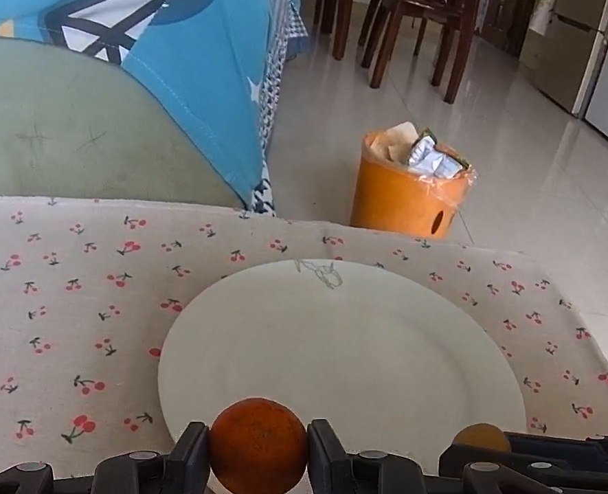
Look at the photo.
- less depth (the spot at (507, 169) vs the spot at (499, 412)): spot at (499, 412)
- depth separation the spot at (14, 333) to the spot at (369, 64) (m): 2.11
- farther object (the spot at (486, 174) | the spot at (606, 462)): spot at (486, 174)
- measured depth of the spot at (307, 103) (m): 1.77
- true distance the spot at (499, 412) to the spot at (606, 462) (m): 0.11
